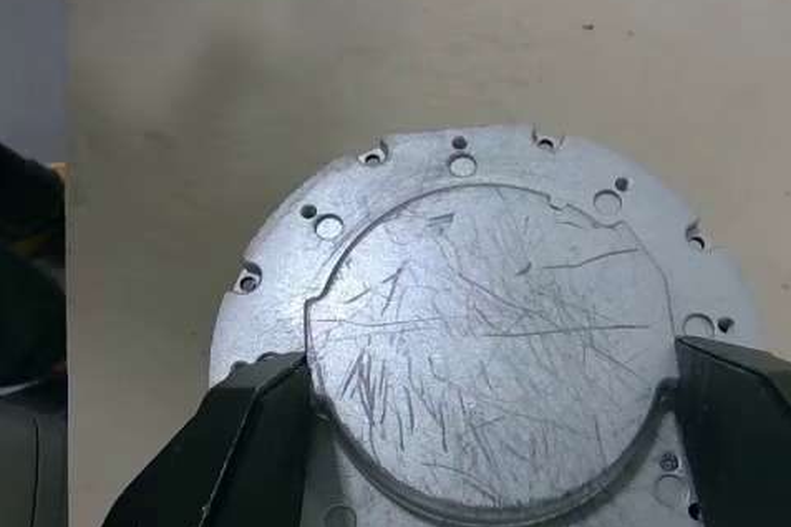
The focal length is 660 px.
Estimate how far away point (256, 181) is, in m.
0.156
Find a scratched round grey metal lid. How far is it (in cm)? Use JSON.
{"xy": [486, 287], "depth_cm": 10.0}
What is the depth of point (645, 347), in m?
0.096
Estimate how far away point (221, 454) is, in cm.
6.7
